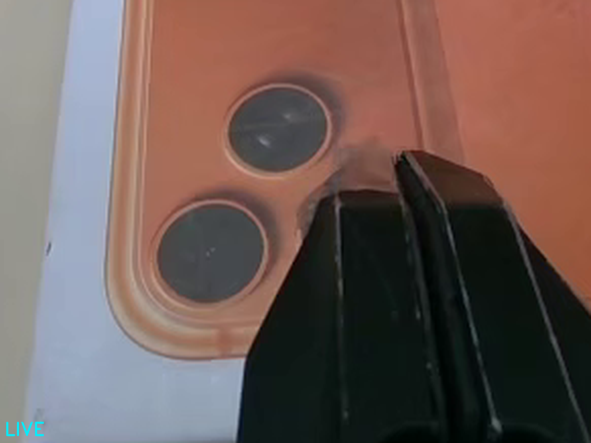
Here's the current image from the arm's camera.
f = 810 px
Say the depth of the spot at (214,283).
The camera is 108mm from the spot at (214,283).

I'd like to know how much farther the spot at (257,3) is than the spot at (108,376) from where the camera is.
Around 21mm deeper.

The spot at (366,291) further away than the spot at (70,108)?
No.

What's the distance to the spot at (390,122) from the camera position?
Roughly 115mm from the viewpoint.

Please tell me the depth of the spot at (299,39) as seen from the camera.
Somewhere near 123mm.

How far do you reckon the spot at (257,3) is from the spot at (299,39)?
It comes to 10mm.

